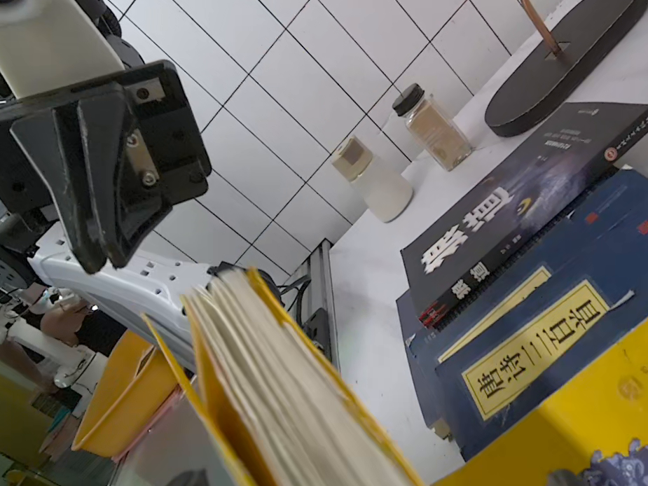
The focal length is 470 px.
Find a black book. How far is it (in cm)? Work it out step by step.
Pixel: (576, 146)
Edge pixels: (410, 294), (626, 103)
Size in pixels = √((626 − 410)² + (294 − 103)²) = 288 px
Actual size ≈ 21.0 cm
Distance = focal length × actual size / size in pixels = 470 × 21.0 / 288 = 34.3 cm
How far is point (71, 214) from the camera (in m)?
0.193
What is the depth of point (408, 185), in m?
0.664
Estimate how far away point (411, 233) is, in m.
0.592
